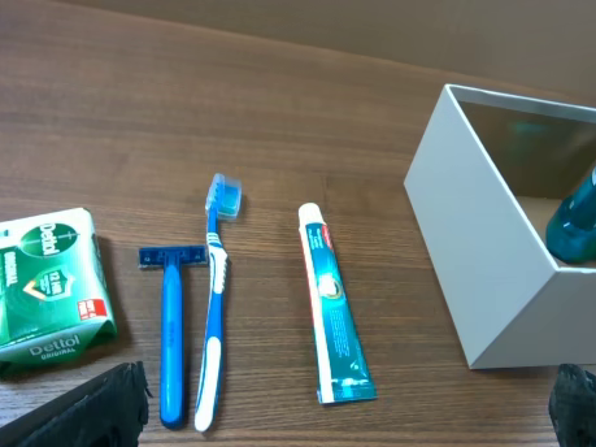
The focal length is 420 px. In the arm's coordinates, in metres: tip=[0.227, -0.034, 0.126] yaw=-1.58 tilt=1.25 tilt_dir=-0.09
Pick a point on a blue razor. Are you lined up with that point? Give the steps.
Blue razor: at (159, 257)
Going straight down, the gripper lands: below the image
Gap right in the image ≈ -0.095 m
Gap up in the image ≈ 0.135 m
Image right, in the arm's axes = (cos(yaw), sin(yaw)) = (cos(-1.58), sin(-1.58)) = (-0.009, -1.000)
Image up, in the arm's axes = (-sin(yaw), cos(yaw)) = (1.000, -0.009)
Move = gap right * image right + gap up * image up = -0.095 * (-0.009, -1.000) + 0.135 * (1.000, -0.009) = (0.136, 0.094) m
Goal = tip + move = (0.227, -0.034) + (0.136, 0.094) = (0.363, 0.060) m
Length of the move = sqrt(0.136^2 + 0.094^2) = 0.165 m
Lined up (within 0.02 m)? 0.165 >= 0.02, so no
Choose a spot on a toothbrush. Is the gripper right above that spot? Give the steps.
Toothbrush: at (225, 189)
Going straight down, the gripper lands: below the image
Gap right in the image ≈ -0.069 m
Gap up in the image ≈ 0.209 m
Image right, in the arm's axes = (cos(yaw), sin(yaw)) = (cos(-1.58), sin(-1.58)) = (-0.009, -1.000)
Image up, in the arm's axes = (-sin(yaw), cos(yaw)) = (1.000, -0.009)
Move = gap right * image right + gap up * image up = -0.069 * (-0.009, -1.000) + 0.209 * (1.000, -0.009) = (0.210, 0.067) m
Goal = tip + move = (0.227, -0.034) + (0.210, 0.067) = (0.437, 0.033) m
Length of the move = sqrt(0.210^2 + 0.067^2) = 0.220 m
Lined up (within 0.02 m)? 0.220 >= 0.02, so no
